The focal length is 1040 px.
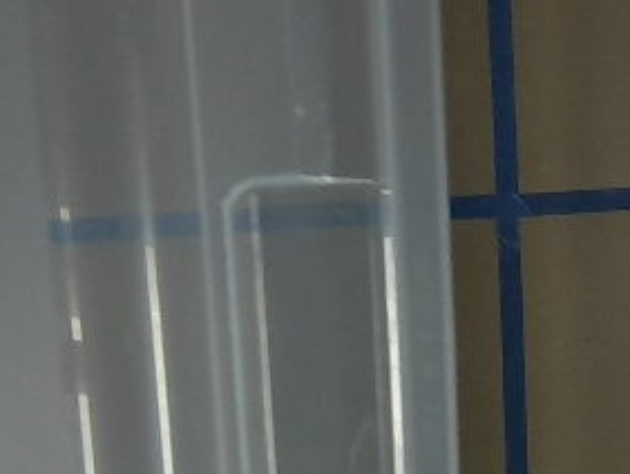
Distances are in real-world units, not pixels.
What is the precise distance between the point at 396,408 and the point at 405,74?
0.13 m

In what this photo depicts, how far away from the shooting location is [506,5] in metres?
0.40

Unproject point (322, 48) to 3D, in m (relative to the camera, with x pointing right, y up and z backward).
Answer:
(0.004, 0.071, -0.403)

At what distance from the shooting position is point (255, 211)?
0.41 metres

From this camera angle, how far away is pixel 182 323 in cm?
41.8

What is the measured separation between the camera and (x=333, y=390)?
417mm

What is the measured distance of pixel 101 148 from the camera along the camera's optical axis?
412 millimetres

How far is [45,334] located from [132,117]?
92mm

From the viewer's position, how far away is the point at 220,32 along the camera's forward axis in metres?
0.41

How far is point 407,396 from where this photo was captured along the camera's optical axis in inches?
16.35

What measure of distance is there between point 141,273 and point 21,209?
0.167ft

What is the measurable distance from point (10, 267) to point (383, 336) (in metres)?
0.15

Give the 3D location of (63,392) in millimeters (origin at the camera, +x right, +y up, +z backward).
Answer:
(-99, -62, -424)

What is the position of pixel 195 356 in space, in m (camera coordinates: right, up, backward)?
(-0.047, -0.048, -0.419)

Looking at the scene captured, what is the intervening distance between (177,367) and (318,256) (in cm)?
7.2

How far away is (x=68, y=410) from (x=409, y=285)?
145 mm

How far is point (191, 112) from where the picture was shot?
0.41 metres

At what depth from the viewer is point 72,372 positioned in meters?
0.42
